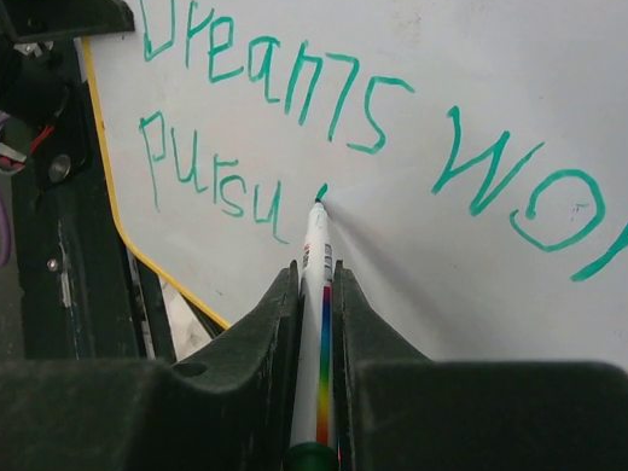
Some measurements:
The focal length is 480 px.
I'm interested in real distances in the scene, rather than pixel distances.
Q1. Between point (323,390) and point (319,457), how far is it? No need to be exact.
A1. That's roughly 14 mm.

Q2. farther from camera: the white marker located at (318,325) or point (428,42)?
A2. My answer is point (428,42).

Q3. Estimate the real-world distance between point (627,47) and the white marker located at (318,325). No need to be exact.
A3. 102 mm or so.

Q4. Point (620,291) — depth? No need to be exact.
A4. Somewhere near 138 mm.

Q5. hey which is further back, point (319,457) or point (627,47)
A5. Point (627,47) is the farther one.

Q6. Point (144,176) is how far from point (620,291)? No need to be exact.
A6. The distance is about 258 mm.

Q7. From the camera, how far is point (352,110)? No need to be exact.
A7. 170 mm or so.

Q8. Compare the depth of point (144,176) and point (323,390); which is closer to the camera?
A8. Going with point (323,390).

